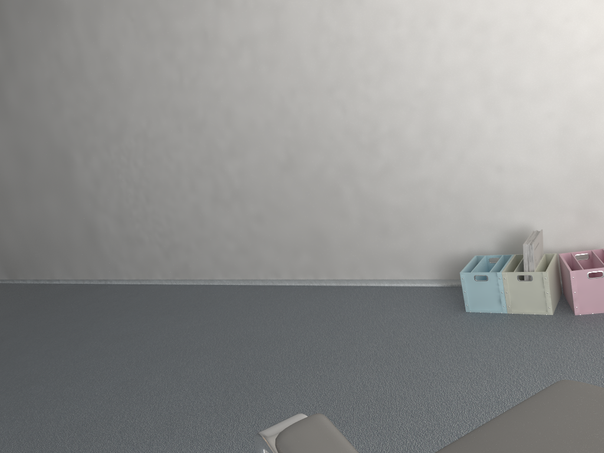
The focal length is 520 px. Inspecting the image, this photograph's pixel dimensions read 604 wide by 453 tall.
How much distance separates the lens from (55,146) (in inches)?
177

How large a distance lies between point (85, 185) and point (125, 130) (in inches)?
31.0

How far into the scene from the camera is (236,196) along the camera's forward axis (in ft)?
11.4

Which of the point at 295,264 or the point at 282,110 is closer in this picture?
the point at 282,110

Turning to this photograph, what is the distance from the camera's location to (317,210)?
124 inches

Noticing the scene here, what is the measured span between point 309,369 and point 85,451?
2.97 feet

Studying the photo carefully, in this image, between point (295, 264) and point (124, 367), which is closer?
point (124, 367)

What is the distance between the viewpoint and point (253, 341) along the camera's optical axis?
2.62 meters

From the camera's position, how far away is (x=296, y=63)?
2950 millimetres

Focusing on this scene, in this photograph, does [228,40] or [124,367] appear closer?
[124,367]

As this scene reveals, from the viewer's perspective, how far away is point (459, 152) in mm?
2580

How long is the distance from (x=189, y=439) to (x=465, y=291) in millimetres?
1349

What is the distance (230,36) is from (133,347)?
1.90 meters

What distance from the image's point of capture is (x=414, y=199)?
278cm

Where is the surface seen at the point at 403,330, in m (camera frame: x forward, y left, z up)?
(2.38, -0.46, -0.47)

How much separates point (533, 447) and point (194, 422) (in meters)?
1.56

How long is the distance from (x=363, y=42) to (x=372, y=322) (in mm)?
1423

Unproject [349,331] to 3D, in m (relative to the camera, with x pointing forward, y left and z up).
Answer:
(2.49, -0.23, -0.50)

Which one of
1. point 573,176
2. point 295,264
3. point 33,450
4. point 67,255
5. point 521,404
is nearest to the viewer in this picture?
point 521,404

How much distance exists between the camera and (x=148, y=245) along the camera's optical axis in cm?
416

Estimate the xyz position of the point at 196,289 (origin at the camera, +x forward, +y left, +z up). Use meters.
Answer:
(3.80, 0.77, -0.46)

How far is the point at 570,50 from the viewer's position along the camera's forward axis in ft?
7.22

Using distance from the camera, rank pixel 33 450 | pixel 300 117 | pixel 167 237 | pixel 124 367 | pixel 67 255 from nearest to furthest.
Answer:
1. pixel 33 450
2. pixel 124 367
3. pixel 300 117
4. pixel 167 237
5. pixel 67 255
